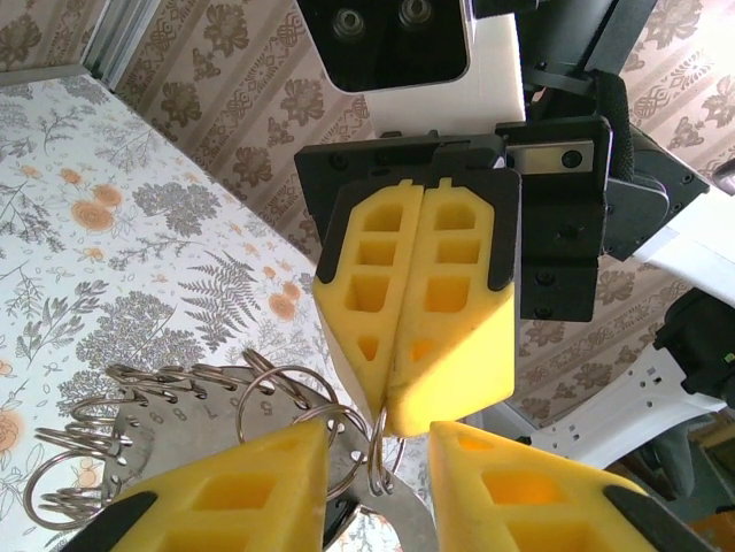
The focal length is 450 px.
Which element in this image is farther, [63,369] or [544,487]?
[63,369]

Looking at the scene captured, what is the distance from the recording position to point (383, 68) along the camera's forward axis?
0.126 metres

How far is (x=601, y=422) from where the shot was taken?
0.455 m

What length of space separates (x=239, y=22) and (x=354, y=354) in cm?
66.4

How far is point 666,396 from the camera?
0.402 metres

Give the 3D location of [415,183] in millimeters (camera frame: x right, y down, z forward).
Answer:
(13, -27, 131)

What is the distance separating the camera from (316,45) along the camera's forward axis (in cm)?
12.3

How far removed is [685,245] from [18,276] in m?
0.500

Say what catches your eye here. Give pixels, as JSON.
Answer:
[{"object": "keyring", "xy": [376, 454]}, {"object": "grey metal strip", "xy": [138, 431]}]

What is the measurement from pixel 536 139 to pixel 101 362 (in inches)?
15.31

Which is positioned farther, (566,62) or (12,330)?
(12,330)

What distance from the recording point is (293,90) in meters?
0.656

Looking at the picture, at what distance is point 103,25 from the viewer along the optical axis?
0.618 metres

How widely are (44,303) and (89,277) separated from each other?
5.0 centimetres

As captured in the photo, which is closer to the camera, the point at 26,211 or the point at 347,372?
the point at 347,372

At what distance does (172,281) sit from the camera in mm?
489

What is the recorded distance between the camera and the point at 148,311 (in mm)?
444

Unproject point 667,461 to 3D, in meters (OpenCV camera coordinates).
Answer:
(0.858, 0.535, 1.282)
